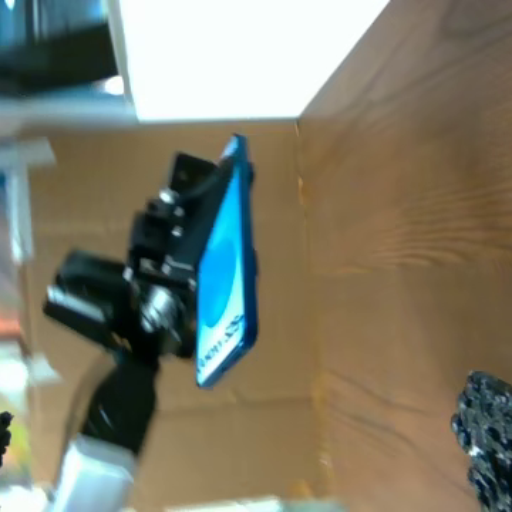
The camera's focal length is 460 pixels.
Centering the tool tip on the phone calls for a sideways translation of 1.0cm right.
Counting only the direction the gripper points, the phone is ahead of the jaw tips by 16.1cm.
